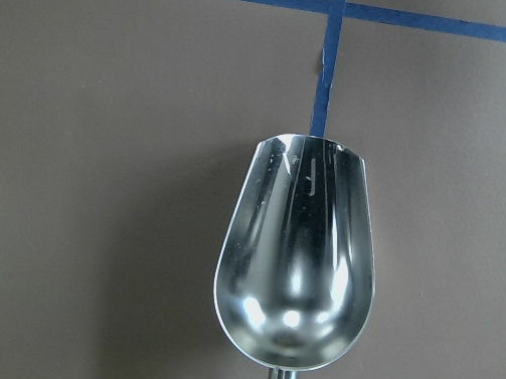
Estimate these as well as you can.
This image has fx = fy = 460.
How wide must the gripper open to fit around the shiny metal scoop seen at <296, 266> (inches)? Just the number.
3.8
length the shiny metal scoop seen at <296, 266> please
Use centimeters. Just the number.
14.6
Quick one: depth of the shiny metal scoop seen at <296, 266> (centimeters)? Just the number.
29.2
